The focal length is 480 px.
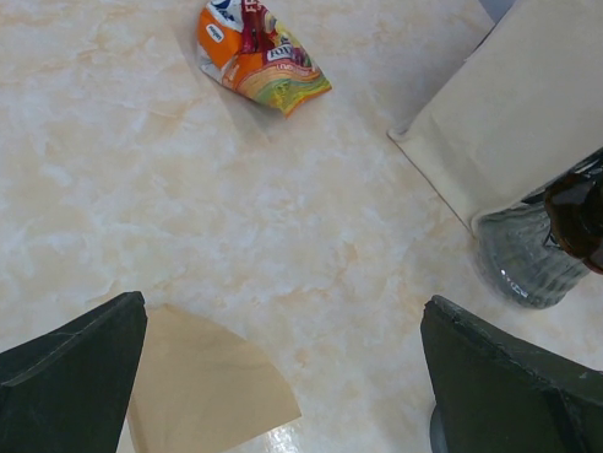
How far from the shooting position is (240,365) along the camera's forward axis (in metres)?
0.337

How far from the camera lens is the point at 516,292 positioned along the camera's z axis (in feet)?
1.549

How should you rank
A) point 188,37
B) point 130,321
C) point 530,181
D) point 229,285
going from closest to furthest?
point 130,321 → point 229,285 → point 530,181 → point 188,37

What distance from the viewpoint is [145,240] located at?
37.2 cm

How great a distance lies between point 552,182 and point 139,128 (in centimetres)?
37.2

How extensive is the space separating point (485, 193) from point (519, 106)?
0.094 m

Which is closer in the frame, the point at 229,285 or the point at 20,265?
the point at 20,265

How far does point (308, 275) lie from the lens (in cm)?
41.5

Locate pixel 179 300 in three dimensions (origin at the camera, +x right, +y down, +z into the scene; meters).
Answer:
(-0.094, 0.056, 0.361)

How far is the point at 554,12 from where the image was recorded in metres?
0.381

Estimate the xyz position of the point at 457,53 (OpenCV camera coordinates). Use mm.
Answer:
(209, -231, 660)

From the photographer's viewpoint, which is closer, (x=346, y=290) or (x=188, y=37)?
(x=346, y=290)

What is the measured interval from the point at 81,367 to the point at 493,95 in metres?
0.435

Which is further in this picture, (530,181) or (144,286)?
(530,181)

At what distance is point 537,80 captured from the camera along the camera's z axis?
0.414 meters

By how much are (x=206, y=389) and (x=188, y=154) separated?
20.6 cm

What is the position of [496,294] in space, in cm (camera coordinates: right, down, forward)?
(19.8, 6.9, 49.1)

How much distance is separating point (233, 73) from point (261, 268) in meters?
0.186

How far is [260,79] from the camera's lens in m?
0.430

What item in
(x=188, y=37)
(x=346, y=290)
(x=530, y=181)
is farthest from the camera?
(x=188, y=37)

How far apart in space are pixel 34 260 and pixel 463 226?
1.338 feet

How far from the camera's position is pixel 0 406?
0.072m

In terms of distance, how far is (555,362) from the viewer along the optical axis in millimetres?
93
